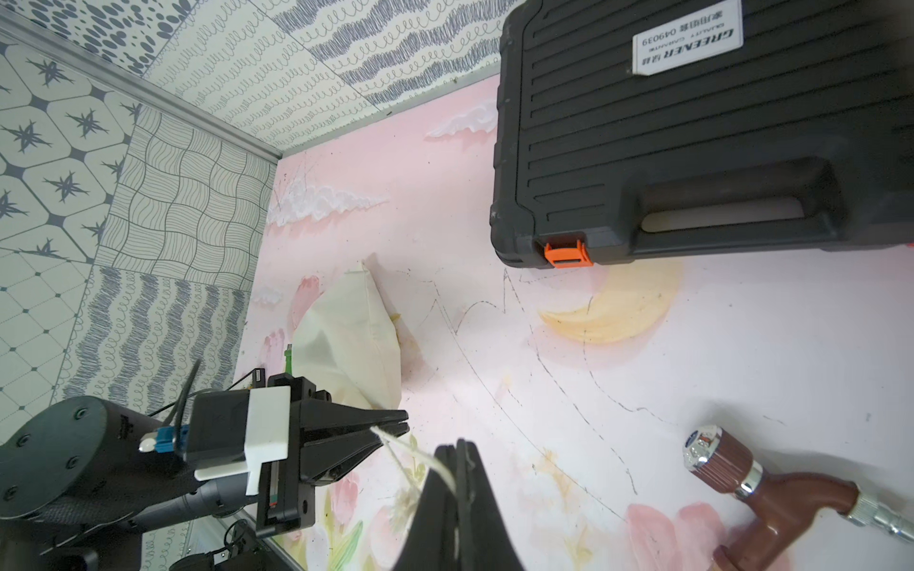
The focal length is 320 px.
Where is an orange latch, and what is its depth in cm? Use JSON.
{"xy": [563, 256], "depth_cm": 29.5}
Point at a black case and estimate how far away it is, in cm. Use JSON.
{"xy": [788, 115], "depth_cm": 20.7}
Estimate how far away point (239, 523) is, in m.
0.59
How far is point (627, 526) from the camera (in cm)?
27.8
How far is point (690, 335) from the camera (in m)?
0.28
